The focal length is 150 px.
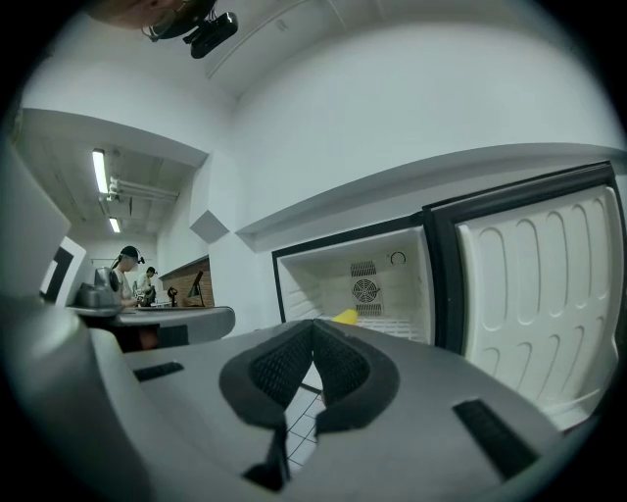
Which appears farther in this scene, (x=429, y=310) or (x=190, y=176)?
(x=190, y=176)

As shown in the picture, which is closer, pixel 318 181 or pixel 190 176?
pixel 318 181

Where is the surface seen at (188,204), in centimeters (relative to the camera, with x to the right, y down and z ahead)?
(-176.4, -63.0, 166.4)

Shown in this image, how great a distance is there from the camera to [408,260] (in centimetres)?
40.0

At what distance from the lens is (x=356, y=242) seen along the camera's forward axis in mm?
291

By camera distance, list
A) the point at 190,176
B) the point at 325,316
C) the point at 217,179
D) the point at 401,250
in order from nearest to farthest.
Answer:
the point at 401,250 → the point at 325,316 → the point at 217,179 → the point at 190,176

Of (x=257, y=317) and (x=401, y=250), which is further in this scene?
(x=257, y=317)

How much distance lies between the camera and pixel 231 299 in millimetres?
890

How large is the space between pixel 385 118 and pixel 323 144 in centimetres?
28.5

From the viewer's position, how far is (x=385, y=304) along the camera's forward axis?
43.4 centimetres

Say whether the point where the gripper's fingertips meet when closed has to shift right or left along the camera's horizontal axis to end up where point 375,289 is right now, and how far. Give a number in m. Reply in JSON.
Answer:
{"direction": "right", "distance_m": 0.206}

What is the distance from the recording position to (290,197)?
2.191 feet

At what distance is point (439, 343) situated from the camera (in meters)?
0.166

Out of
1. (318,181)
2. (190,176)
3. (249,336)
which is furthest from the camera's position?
(190,176)

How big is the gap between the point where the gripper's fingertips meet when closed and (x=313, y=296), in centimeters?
42.8

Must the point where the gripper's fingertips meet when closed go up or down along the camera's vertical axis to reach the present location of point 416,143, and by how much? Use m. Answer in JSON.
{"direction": "up", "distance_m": 0.429}

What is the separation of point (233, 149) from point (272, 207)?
2.555ft

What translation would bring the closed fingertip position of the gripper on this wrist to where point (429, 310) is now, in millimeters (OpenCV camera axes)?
(208, 54, 103)

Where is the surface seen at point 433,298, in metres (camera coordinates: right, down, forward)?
(0.206, 0.085, 0.208)

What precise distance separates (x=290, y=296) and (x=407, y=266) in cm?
36.3

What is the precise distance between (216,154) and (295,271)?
1049 mm

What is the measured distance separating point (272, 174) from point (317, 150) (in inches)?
10.93

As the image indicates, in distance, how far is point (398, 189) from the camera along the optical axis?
562 mm

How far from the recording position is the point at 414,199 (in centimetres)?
52.9

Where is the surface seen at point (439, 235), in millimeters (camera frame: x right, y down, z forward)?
(171, -18, 166)

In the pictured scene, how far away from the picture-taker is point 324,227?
0.735 meters

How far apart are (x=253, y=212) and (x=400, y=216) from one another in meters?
0.754
